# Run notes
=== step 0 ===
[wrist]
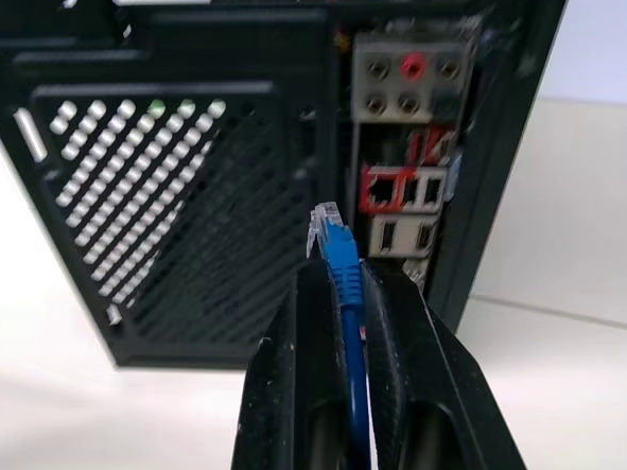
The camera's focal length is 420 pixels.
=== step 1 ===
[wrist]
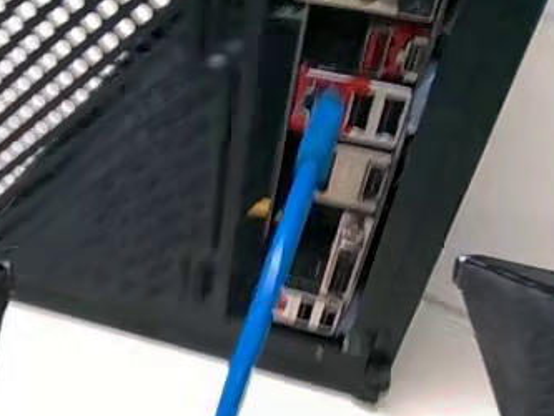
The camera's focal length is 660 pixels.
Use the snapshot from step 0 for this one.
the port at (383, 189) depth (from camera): 174mm.
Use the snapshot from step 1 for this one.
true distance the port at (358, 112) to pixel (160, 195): 75mm.
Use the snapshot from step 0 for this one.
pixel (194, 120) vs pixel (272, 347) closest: Pixel (272, 347).
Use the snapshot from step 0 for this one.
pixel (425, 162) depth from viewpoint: 168mm.
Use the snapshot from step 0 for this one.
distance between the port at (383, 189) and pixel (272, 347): 118mm.
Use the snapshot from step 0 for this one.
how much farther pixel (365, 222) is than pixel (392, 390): 121mm.
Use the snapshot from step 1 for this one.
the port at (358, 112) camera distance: 199mm.
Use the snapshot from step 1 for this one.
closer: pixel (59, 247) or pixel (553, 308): Pixel (553, 308).
